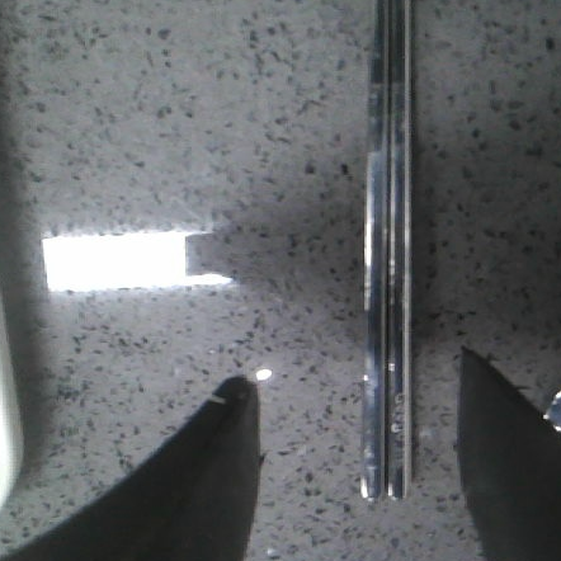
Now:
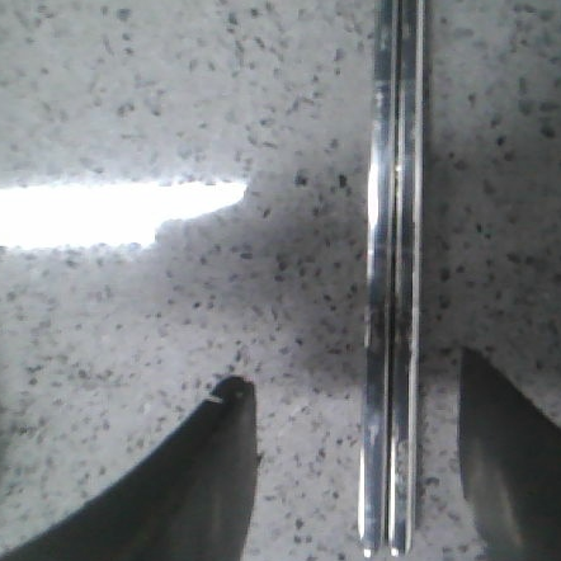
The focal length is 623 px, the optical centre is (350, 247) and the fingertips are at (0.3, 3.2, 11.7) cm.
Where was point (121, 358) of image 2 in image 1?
[155, 327]
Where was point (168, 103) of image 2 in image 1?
[199, 106]
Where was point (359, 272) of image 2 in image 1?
[359, 248]
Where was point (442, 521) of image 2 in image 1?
[435, 471]
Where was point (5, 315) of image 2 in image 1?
[57, 291]
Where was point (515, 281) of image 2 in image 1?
[491, 253]
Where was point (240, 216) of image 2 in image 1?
[258, 201]
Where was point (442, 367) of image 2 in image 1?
[432, 331]
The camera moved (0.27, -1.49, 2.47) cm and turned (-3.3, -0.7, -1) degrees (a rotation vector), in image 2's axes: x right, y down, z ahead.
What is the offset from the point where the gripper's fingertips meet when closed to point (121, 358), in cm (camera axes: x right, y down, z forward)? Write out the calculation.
Same point in image 1: (155, 327)
Lens distortion: small
Corrected for the turn = (155, 327) rotated by (3.3, 0.7, 1) degrees = (163, 287)
Parallax in y = 287 - 358 = -71 px
Pixels from centre = 287 - 247 = 40 px
Depth = (focal length * move down - pixels from centre * move ahead) / parallax = (623 * (-1.49) - 40 * 2.47) / (-71) = (-928.27 - 98.8) / (-71) = -1027.07 / (-71) = 14.5 cm
Right of the camera = (x - centre x) * depth / focal length = (121 - 350) * 14.5 / 623 = -5.3 cm
Down from the camera = (y - centre y) * depth / focal length = (358 - 247) * 14.5 / 623 = 2.6 cm
Offset = (right, down, depth) - fingertips = (-5.3, 2.6, 14.5) - (0.3, 3.2, 11.7) = (-5.6, -0.6, 2.8) cm
Between the fingers? no
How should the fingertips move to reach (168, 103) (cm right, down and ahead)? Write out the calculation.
Same point in image 1: (199, 106)
Lens distortion: small
Corrected for the turn = (199, 106) rotated by (3.3, 0.7, 1) degrees = (208, 66)
Parallax in x = 208 - 168 = 40 px
Pixels from centre = 208 - 350 = -142 px
Depth = (focal length * move right - pixels from centre * move ahead) / parallax = (623 * 0.27 - (-142) * 2.47) / 40 = (168.21 - (-350.74)) / 40 = 518.95 / 40 = 13.0 cm
Right of the camera = (x - centre x) * depth / focal length = (168 - 350) * 13.0 / 623 = -3.8 cm
Down from the camera = (y - centre y) * depth / focal length = (103 - 247) * 13.0 / 623 = -3.0 cm
Offset = (right, down, depth) - fingertips = (-3.8, -3.0, 13.0) - (0.3, 3.2, 11.7) = (-4.1, -6.2, 1.3) cm
Between the fingers? no
